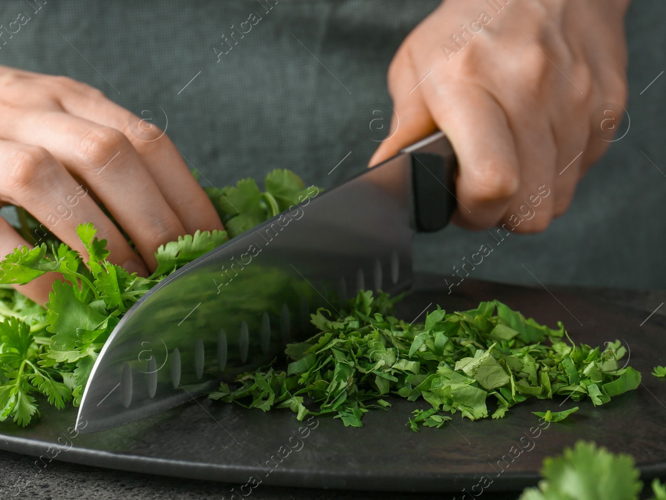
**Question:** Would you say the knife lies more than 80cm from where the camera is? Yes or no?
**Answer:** no

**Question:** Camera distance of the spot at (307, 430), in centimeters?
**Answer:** Roughly 32.3cm.

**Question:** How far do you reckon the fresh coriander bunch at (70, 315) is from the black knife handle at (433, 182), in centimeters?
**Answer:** Approximately 16.1cm.

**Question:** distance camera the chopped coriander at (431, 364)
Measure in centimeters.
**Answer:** 34.6cm or so.

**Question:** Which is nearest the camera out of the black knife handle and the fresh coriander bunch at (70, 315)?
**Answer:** The fresh coriander bunch is closer.

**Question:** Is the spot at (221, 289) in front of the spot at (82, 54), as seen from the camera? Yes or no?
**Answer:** yes

